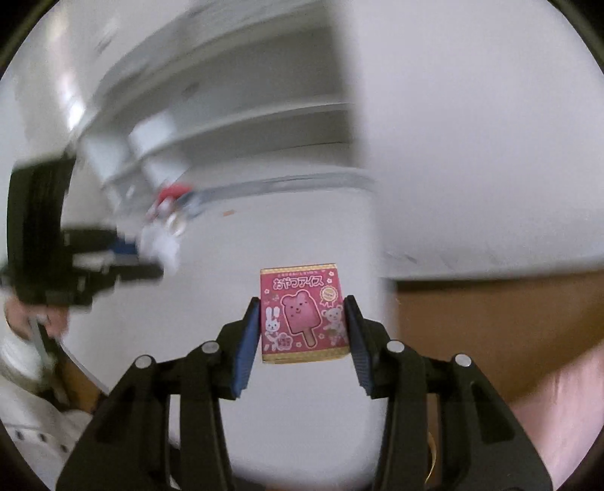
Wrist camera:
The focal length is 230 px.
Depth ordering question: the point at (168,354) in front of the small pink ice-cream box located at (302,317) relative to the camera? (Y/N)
N
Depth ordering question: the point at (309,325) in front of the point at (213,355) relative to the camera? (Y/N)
N
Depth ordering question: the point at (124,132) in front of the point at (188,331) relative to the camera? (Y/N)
N
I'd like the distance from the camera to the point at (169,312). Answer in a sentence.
The range from the camera to the point at (169,312) is 34.2cm.
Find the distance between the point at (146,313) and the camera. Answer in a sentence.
The camera's distance to the point at (146,313) comes out to 34.6cm.
